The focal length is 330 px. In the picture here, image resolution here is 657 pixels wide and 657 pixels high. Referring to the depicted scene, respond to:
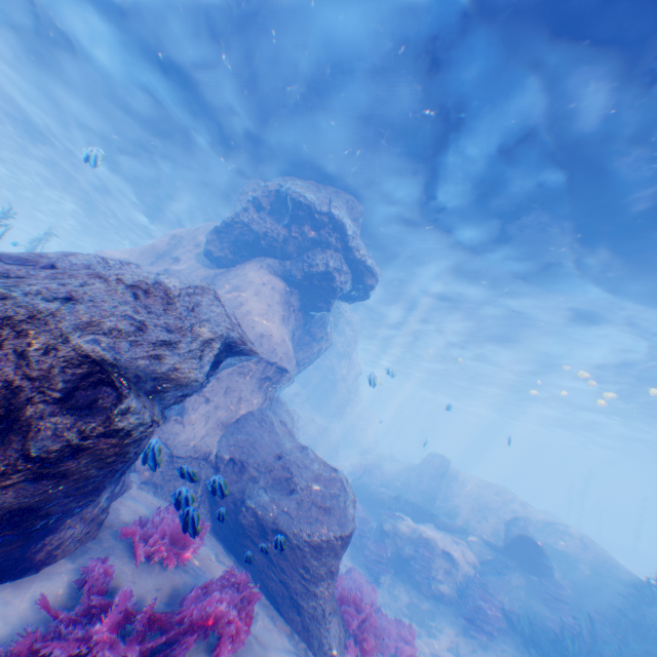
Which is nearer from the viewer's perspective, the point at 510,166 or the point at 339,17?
the point at 339,17

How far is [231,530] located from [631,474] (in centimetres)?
9632

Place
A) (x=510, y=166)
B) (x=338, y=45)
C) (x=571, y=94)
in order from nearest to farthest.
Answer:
1. (x=571, y=94)
2. (x=338, y=45)
3. (x=510, y=166)

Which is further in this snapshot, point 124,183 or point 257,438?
point 124,183

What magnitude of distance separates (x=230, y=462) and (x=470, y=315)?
18.1 metres

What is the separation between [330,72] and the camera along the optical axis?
912 cm

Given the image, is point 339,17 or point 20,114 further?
point 20,114

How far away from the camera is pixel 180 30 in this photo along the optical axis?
9.43m

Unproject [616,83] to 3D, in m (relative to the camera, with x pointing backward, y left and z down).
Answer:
(-7.21, -6.32, -5.37)

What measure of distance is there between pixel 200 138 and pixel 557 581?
23.3 m

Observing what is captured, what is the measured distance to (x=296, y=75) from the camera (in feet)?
31.3

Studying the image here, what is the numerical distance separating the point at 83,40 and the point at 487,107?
13.1 metres

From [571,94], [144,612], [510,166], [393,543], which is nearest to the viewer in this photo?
[144,612]

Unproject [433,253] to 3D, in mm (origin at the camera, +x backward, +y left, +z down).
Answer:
(-15852, -5077, -3641)

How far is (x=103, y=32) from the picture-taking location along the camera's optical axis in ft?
34.0

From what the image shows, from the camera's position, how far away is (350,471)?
2750cm

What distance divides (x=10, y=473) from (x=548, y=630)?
16.5 meters

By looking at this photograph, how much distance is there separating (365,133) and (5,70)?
1561 cm

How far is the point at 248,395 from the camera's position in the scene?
959cm

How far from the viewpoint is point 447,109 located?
9000 millimetres

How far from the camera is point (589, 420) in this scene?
3716 centimetres

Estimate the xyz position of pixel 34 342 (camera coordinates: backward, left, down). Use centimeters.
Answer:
(-290, 260, 12)

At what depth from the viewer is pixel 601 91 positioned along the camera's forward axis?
745 centimetres
